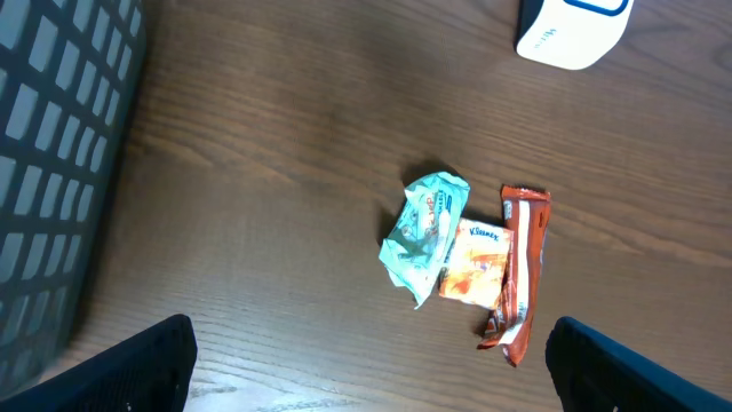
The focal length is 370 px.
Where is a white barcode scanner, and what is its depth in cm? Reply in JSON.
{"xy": [570, 29], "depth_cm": 34.4}
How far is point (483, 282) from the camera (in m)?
0.326
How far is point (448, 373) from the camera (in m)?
0.346
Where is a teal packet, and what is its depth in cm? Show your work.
Position in the image: (415, 246)
Edges: (399, 286), (447, 172)
Apparent size = √((447 - 399)² + (286 - 172)²) = 124 px
Real size ≈ 10.8 cm
Distance from the camera = focal length × real size / apparent size = 370 × 10.8 / 124 = 32.2 cm
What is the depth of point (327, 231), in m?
0.341
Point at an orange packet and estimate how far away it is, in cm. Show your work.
Position in the image: (527, 204)
Edges: (503, 352), (527, 189)
Apparent size = √((527 - 503)² + (352 - 189)²) = 165 px
Real size ≈ 15.6 cm
Distance from the camera = focal length × real size / apparent size = 370 × 15.6 / 165 = 35.0 cm
